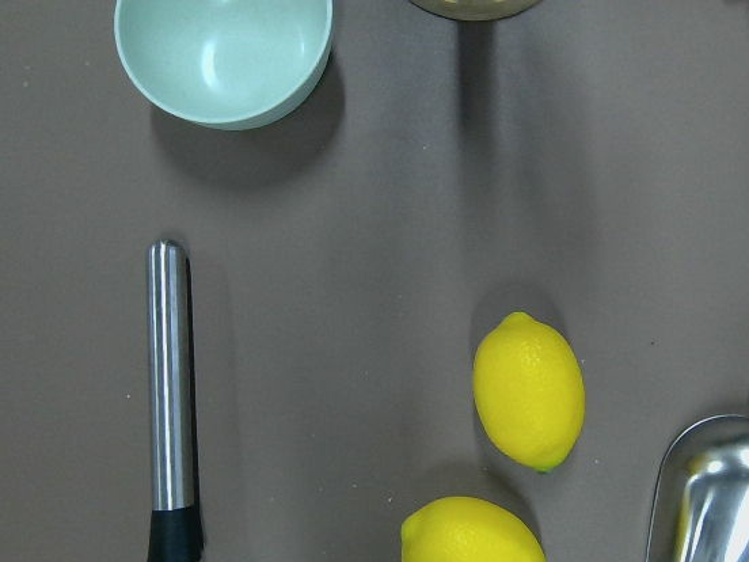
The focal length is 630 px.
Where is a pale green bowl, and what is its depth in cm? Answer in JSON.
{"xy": [224, 54], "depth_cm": 42.8}
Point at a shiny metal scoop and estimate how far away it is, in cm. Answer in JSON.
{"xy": [733, 521], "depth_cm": 36.7}
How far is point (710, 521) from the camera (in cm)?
37.0
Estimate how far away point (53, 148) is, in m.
0.44
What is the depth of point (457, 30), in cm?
42.7
